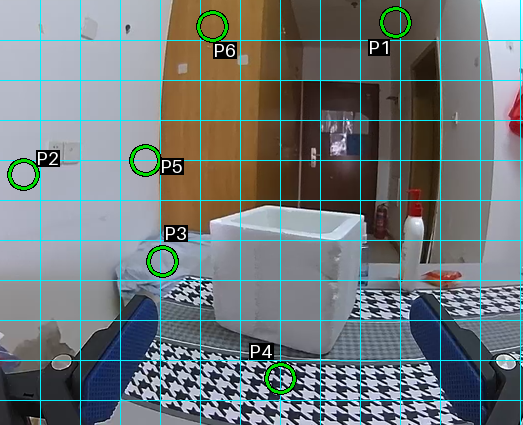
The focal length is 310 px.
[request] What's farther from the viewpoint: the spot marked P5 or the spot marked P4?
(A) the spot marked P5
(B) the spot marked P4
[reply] (A) the spot marked P5
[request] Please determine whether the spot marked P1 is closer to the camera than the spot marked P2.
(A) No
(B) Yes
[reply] (A) No
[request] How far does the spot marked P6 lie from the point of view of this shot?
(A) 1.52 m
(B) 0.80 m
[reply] (A) 1.52 m
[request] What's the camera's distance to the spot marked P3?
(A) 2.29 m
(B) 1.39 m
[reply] (B) 1.39 m
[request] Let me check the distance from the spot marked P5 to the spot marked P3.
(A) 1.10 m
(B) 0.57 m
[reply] (B) 0.57 m
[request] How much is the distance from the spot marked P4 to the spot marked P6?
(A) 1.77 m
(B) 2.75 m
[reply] (A) 1.77 m
